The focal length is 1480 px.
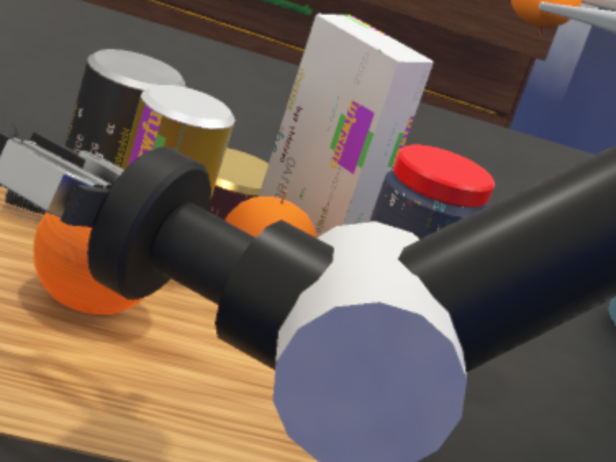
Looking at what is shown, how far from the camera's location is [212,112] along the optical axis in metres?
0.998

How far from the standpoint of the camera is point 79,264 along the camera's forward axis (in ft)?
2.965

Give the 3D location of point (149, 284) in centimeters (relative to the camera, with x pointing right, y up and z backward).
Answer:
(-8.6, -2.9, -80.1)

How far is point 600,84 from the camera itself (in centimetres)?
273.7

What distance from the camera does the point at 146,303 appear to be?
98.5 centimetres

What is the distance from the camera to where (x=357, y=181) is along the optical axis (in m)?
1.059

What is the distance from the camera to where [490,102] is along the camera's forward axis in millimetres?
2417

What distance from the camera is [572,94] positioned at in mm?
2744

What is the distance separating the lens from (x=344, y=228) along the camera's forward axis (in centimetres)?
77.8

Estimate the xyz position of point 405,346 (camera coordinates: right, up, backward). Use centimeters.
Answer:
(4.6, -5.4, -69.7)

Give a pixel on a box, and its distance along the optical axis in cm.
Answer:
(344, 122), 106.3 cm
